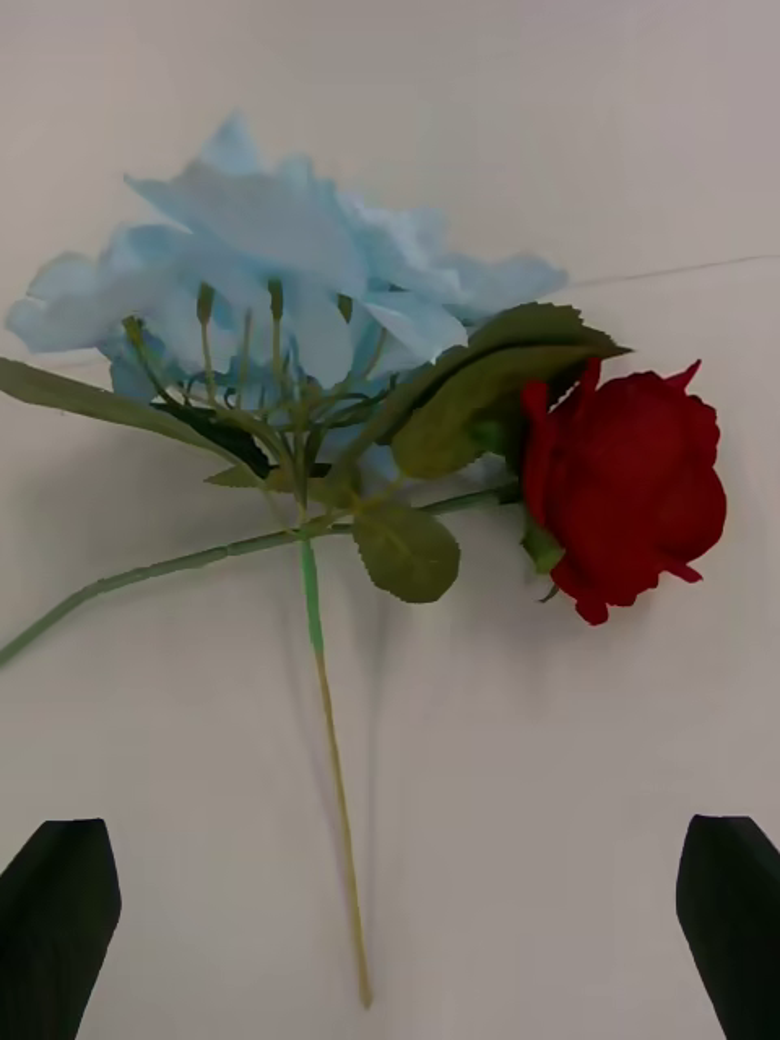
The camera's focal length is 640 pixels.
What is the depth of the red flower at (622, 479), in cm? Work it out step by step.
Physical size ≈ 7.1 cm
Edges: (613, 380), (635, 600)
Apparent size = sqrt((635 - 613)^2 + (600 - 380)^2) = 221 px
Distance = focal length * physical size / apparent size = 640 * 7.1 / 221 = 20.6 cm
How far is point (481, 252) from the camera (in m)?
0.276
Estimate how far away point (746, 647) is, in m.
0.236
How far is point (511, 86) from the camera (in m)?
0.288
